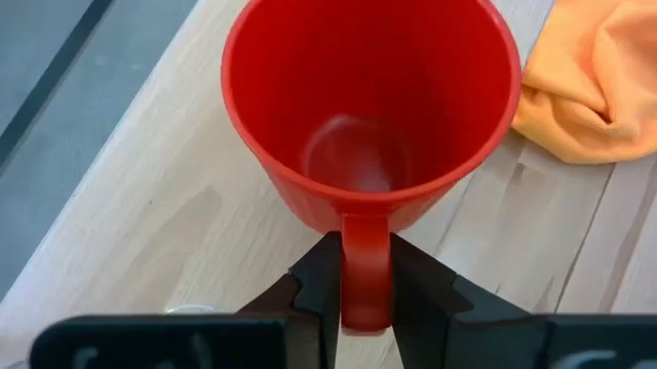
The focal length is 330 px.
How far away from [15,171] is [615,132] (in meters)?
1.62

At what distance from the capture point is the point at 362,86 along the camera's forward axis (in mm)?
147

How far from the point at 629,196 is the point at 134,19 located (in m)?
1.55

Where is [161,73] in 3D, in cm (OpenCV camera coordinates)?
(-10.9, -7.4, 21.2)

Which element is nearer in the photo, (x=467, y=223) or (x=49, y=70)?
(x=467, y=223)

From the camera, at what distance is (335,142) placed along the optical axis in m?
0.16

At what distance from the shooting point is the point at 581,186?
0.33 meters

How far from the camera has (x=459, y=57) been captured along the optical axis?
0.11 metres

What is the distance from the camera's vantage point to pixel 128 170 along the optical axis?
0.668ft

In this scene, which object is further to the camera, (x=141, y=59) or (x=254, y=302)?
(x=141, y=59)

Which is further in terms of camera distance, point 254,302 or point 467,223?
point 467,223

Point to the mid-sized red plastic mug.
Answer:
(371, 113)

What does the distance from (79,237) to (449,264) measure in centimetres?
30.2

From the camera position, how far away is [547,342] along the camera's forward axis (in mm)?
35

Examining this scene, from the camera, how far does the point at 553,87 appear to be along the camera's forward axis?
0.30 m

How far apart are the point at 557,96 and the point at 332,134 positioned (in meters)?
0.26

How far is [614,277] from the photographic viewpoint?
31.7 cm

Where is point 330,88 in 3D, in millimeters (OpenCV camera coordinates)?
(-1, -44, 148)
